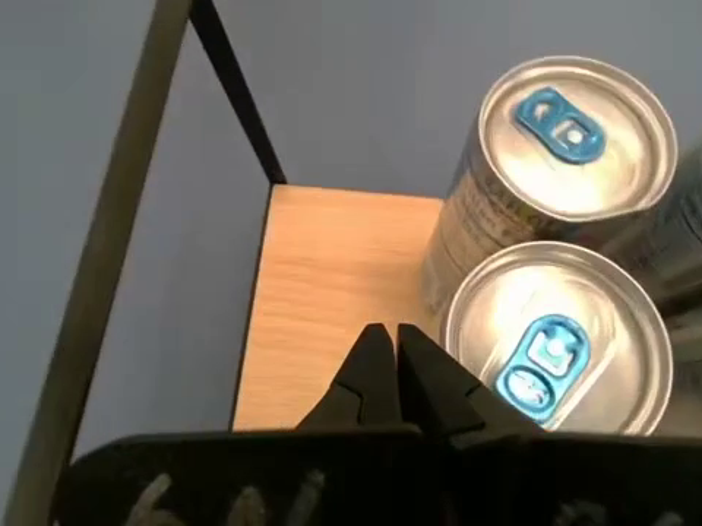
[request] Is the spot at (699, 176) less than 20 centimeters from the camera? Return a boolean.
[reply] true
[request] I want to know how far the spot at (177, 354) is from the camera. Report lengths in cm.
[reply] 28.3 centimeters
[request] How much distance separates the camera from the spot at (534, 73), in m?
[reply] 0.132 meters
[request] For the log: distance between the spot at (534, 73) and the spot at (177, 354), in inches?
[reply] 9.5 inches
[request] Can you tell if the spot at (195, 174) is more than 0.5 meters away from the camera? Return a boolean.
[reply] false
